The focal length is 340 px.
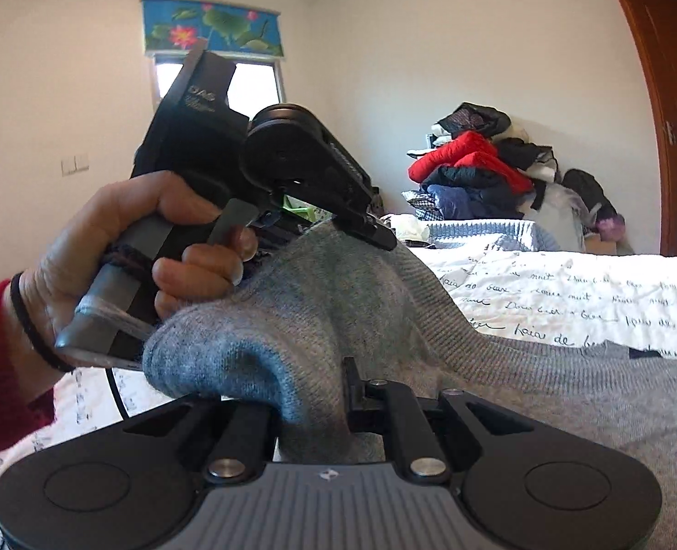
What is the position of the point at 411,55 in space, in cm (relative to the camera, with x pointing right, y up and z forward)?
(58.9, 174.6, 228.7)

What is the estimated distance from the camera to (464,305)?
1.411 ft

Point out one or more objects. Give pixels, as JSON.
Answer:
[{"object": "grey knit sweater", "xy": [332, 301]}]

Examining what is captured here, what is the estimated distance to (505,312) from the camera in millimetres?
387

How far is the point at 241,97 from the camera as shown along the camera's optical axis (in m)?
2.326

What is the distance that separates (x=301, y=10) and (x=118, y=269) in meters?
3.530

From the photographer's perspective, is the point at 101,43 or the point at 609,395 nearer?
the point at 609,395

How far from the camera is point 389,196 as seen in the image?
2862 mm

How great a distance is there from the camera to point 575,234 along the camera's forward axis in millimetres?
1566

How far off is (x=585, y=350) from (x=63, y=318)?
0.404 m

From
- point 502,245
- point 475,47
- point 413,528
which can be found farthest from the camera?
point 475,47

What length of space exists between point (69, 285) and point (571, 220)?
204.9 cm

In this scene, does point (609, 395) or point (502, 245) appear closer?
point (609, 395)

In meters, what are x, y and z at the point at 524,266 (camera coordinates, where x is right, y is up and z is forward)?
(0.333, 0.018, 0.550)

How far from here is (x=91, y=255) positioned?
5.10 inches

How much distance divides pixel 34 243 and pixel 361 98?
2.684 m

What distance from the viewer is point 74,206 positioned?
1508 millimetres

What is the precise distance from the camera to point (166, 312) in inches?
5.60
